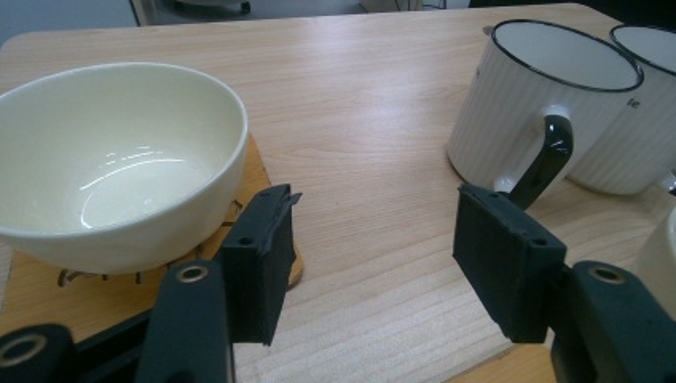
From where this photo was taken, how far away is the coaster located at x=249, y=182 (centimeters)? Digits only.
23.2
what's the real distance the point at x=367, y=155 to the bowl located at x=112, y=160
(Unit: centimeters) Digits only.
16.9
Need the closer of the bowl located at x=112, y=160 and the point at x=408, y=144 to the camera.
bowl located at x=112, y=160
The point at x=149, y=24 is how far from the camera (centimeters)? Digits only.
133.0
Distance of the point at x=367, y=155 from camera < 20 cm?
no
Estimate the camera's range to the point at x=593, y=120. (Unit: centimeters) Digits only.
18.9
